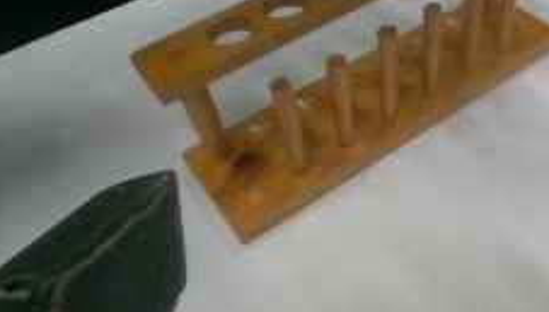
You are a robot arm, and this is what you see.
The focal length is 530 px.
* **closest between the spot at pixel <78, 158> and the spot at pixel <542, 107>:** spot at pixel <542, 107>
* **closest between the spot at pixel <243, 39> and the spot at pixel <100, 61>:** spot at pixel <243, 39>
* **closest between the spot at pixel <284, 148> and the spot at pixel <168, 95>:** spot at pixel <168, 95>
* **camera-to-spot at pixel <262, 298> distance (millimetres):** 252
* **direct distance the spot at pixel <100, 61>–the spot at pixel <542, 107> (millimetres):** 312
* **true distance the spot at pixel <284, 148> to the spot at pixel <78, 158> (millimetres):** 134
